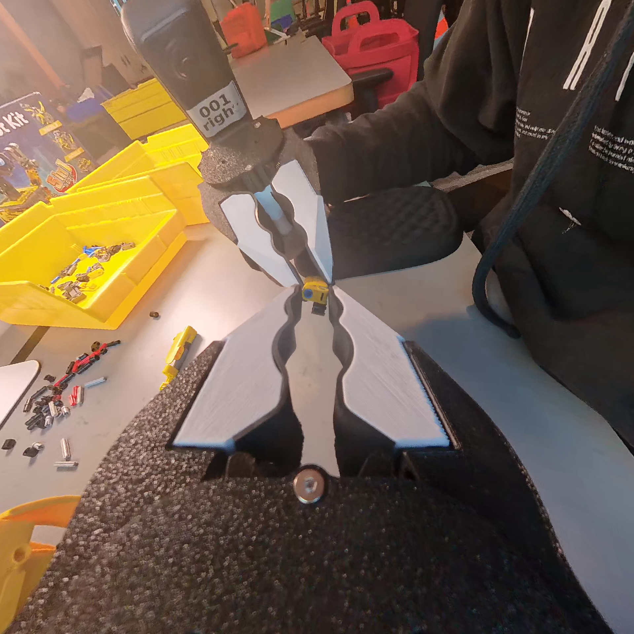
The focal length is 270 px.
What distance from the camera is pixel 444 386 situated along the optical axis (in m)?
0.079

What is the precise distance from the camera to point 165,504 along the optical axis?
1.96 inches

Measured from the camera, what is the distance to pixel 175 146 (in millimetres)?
564

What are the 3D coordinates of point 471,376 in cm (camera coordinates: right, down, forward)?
(11.0, 4.2, 18.9)

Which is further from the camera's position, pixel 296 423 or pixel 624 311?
pixel 296 423

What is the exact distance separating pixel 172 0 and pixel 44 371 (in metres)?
0.408

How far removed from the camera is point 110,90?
1922 mm

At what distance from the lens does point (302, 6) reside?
3.391 meters

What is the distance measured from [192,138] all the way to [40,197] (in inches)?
11.89

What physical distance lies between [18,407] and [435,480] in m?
0.452

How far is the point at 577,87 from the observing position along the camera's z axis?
0.475ft

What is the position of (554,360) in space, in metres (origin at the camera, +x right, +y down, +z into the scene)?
(0.134, 0.025, 0.150)

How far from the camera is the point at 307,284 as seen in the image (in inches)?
5.69

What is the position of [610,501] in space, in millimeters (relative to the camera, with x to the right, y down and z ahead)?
(148, 93, 134)

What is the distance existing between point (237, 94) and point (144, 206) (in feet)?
1.012

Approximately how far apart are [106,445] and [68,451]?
42mm

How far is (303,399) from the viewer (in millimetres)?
215

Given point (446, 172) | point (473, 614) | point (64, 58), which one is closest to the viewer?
point (473, 614)

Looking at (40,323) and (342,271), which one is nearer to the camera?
(342,271)

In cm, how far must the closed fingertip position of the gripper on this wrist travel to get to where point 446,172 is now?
27.9

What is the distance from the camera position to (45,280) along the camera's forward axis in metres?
0.480

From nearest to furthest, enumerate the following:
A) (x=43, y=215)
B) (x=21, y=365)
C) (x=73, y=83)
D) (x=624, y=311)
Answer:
(x=624, y=311) < (x=21, y=365) < (x=43, y=215) < (x=73, y=83)

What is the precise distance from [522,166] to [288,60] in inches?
46.09

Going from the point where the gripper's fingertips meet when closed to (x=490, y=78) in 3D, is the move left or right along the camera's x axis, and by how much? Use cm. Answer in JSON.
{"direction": "right", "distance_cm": 15.1}

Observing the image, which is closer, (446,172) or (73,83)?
(446,172)

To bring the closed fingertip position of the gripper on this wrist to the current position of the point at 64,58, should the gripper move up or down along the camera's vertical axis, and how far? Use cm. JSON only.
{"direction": "up", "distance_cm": 158.1}

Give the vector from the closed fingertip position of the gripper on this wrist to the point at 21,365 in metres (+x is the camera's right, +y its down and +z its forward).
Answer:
(-0.392, 0.078, 0.200)
